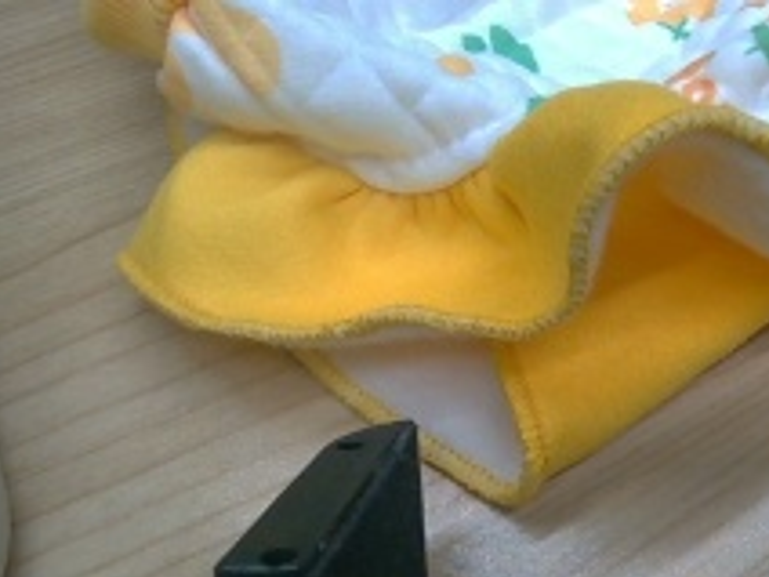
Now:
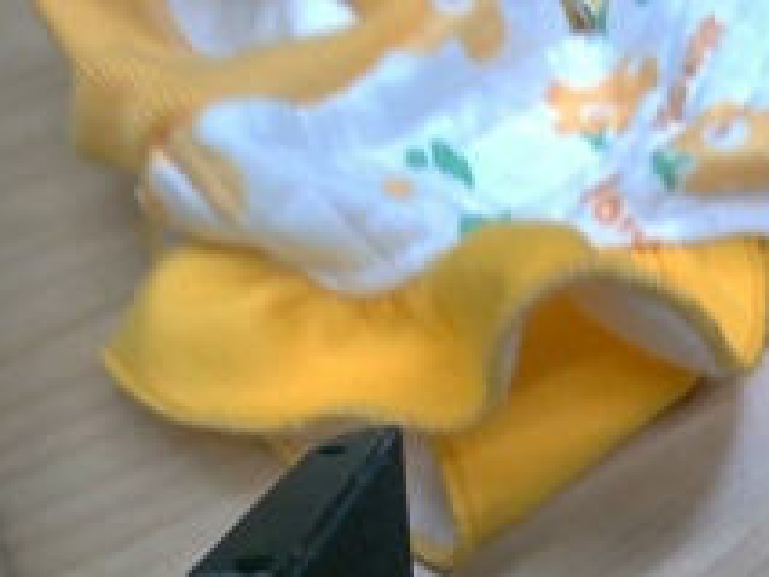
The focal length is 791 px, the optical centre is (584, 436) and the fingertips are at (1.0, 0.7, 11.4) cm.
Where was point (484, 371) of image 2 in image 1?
[566, 256]
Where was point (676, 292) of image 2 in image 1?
out of view
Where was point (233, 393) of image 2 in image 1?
[267, 298]
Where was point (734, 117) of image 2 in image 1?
out of view
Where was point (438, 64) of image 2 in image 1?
out of view
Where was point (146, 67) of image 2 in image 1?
out of view
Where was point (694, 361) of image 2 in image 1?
out of view
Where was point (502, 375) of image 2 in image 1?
[589, 258]
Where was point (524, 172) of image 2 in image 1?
[596, 61]
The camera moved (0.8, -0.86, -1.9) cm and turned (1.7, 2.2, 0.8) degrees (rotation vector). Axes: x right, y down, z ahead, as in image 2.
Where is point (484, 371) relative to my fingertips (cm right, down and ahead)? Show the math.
Same point in image 1: (566, 256)
Lens distortion: small
Corrected for the turn = (566, 256) rotated by (-1.7, -2.2, -0.8) degrees = (533, 281)
Disparity in y = 281 − 371 = -90 px
Pixels from centre = 281 − 436 = -155 px
Depth = (focal length × move down − pixels from centre × move ahead) ÷ disparity = (791 × (-0.86) − (-155) × (-1.9)) ÷ (-90) = (-680.26 − 294.5) ÷ (-90) = -974.76 ÷ (-90) = 10.8 cm
Right of the camera = (x − centre x) × depth ÷ focal length = (484 − 584) × 10.8 ÷ 791 = -1.4 cm
Down from the camera = (y − centre y) × depth ÷ focal length = (371 − 436) × 10.8 ÷ 791 = -0.9 cm
Offset = (right, down, depth) − fingertips = (-1.4, -0.9, 10.8) − (1.0, 0.7, 11.4) = (-2.4, -1.6, -0.6) cm
Between the fingers? maybe
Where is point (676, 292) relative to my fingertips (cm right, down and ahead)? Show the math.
Same point in image 1: out of view, so can't triangulate
Depth by eye ≈ 10.6 cm
Right of the camera = (x − centre x) × depth ÷ focal length = (676 − 584) × 10.6 ÷ 791 = 1.2 cm
Down from the camera = (y − centre y) × depth ÷ focal length = (292 − 436) × 10.6 ÷ 791 = -1.9 cm
Offset = (right, down, depth) − fingertips = (1.2, -1.9, 10.6) − (1.0, 0.7, 11.4) = (0.2, -2.6, -0.8) cm
Between the fingers? no
